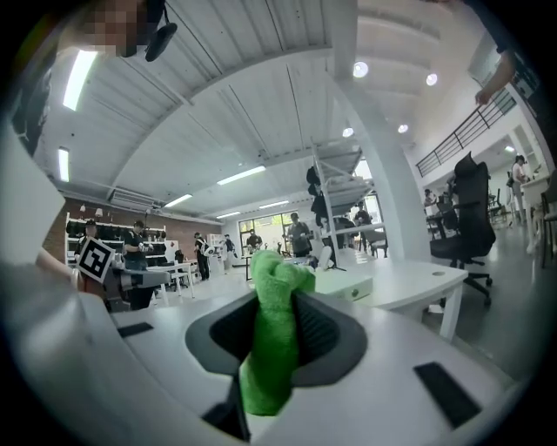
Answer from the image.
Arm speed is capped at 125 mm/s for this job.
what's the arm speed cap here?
The arm speed cap is 125 mm/s.
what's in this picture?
A wide-angle gripper camera view shows a fuzzy green object between dark jaws above a white table, with people, shelving and a black office chair in a large bright room behind.
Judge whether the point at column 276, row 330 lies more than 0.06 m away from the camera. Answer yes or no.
yes
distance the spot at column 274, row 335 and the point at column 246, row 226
4.86 m
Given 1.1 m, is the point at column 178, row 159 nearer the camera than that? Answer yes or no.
no
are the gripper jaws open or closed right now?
The jaws are closed around a soft green item.
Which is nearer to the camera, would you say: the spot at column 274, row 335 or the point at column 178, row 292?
the spot at column 274, row 335
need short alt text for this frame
Fisheye view of a gripper over a white table in a busy, high-ceilinged workshop.
